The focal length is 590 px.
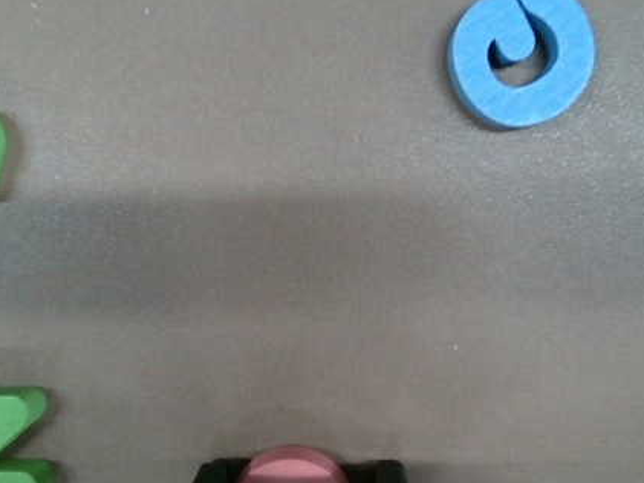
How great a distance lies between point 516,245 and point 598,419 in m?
0.050

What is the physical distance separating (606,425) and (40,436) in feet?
0.488

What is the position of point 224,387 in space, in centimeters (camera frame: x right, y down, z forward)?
(-2.5, 3.8, 15.2)

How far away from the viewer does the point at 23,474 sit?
0.150 m

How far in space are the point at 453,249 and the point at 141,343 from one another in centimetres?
8.3

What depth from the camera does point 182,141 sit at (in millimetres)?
149

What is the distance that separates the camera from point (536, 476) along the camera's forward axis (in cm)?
14.7

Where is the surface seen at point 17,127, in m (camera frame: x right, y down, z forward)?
(-0.076, -0.028, 0.152)

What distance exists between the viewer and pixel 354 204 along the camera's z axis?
14.7 cm

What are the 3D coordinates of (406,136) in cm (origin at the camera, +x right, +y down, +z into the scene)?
(2.0, -2.5, 14.5)

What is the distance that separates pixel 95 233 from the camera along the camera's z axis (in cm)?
15.2

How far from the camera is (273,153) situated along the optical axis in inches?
5.82

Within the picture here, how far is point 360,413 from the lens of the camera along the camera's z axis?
15.0cm

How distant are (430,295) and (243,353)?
50 mm

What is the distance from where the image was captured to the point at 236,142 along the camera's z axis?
148mm

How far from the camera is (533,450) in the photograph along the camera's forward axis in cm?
14.7

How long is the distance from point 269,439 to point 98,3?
0.117 m

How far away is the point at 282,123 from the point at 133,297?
2.29 inches
